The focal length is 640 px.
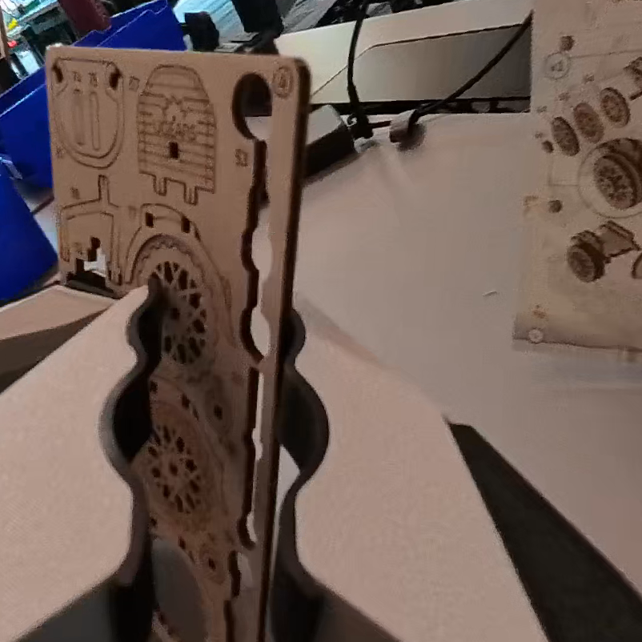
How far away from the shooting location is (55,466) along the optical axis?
80 mm

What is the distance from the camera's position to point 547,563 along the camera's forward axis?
77mm

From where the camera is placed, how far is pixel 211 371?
14.3cm

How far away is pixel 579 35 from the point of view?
0.215 meters

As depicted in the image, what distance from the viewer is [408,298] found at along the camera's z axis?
1.072 feet

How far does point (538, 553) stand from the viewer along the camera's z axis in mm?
78

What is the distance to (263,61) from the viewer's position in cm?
11.3

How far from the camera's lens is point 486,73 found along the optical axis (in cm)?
44.8

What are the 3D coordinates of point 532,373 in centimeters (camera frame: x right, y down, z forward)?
(7.6, 2.1, 26.1)

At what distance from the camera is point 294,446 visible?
108 millimetres
